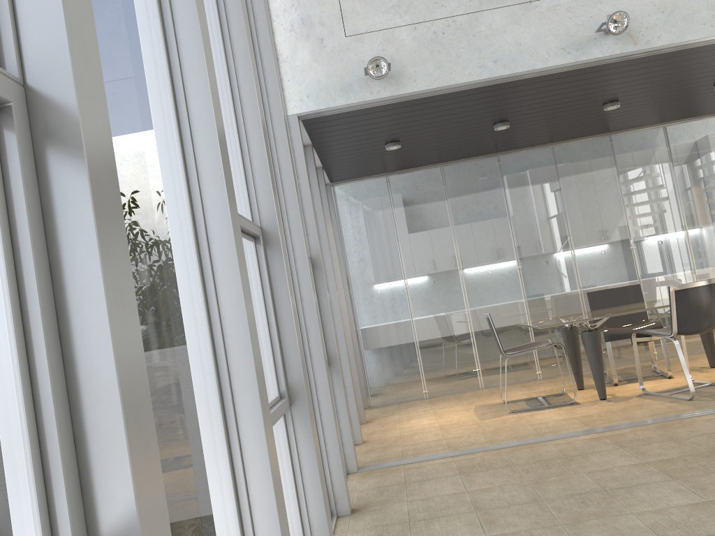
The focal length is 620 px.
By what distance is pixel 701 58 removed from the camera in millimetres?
5044

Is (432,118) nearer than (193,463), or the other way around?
(193,463)

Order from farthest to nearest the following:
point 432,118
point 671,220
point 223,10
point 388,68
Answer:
point 671,220
point 432,118
point 388,68
point 223,10

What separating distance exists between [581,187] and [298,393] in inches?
221

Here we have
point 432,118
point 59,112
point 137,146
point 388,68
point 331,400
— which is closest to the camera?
point 59,112

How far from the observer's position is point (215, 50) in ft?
8.68

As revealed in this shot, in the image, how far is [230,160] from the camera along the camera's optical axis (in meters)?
2.56

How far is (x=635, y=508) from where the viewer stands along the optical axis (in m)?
2.98

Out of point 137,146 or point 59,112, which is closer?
point 59,112

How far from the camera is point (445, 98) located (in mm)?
4924

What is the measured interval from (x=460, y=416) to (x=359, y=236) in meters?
2.52

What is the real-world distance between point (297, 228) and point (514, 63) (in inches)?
87.0

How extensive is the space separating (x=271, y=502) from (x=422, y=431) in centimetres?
385

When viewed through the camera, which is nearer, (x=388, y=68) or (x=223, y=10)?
(x=223, y=10)

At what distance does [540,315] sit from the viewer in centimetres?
721

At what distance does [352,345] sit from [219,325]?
4.59 meters

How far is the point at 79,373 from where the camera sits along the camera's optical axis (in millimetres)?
936

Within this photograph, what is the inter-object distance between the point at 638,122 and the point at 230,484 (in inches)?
263

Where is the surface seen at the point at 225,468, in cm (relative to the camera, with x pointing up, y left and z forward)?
(-57, 38, 176)

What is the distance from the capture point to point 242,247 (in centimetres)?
196

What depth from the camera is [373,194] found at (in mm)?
7387

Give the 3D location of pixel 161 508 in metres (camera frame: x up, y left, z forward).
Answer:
(-0.39, 0.32, 1.01)

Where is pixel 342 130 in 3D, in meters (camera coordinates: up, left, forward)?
(1.18, 0.13, 5.31)
